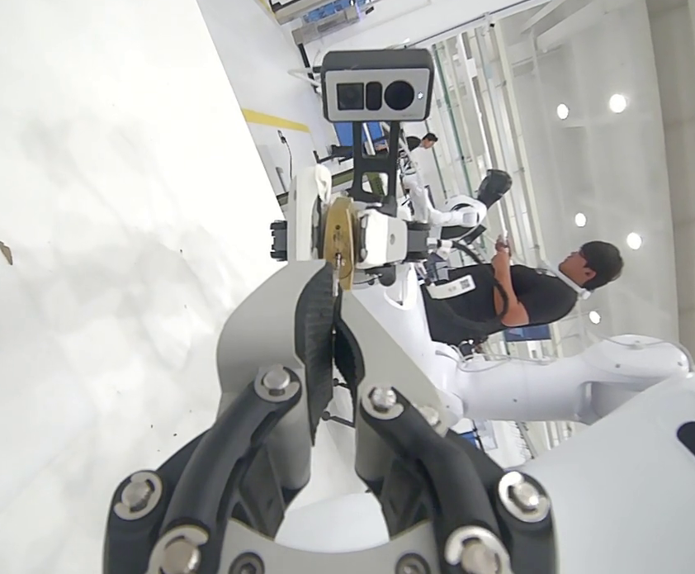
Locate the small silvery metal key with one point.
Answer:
(340, 280)

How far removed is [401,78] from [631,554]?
1.206ft

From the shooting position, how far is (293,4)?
4691 mm

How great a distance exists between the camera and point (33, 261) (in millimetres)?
233

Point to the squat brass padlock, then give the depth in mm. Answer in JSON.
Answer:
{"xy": [340, 241], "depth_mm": 155}

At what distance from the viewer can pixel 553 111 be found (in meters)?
5.01

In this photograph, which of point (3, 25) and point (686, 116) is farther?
point (686, 116)

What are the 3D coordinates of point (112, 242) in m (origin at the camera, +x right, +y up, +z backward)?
(-0.186, 0.035, -0.306)

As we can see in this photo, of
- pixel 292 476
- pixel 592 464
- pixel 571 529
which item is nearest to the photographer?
pixel 292 476

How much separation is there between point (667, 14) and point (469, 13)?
5.612 ft

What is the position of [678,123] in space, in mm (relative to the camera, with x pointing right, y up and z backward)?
(3072, 1519, -3568)

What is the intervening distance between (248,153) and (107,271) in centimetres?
44.2

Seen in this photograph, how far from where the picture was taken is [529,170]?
5264 millimetres

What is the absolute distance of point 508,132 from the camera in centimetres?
529.7

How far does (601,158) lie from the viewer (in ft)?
15.03

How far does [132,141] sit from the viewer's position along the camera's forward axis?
0.37 m

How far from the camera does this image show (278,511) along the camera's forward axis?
0.09 m

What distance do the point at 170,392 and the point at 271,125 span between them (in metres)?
3.46

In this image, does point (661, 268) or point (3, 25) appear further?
point (661, 268)
